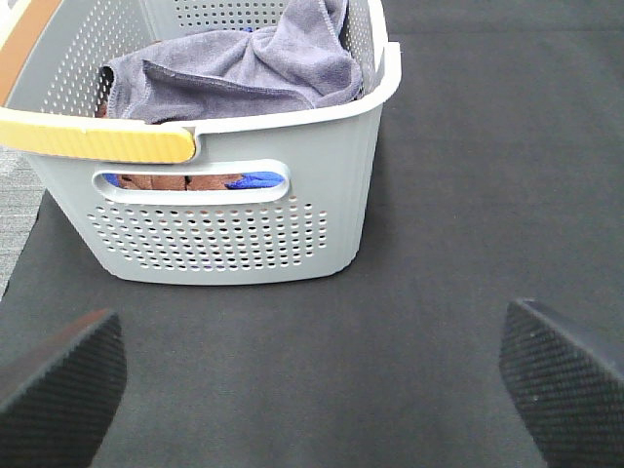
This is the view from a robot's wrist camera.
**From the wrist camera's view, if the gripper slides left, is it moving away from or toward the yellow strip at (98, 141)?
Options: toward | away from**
toward

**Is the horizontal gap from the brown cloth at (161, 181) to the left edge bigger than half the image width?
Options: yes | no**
no

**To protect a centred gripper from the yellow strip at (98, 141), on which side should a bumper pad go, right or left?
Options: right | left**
left

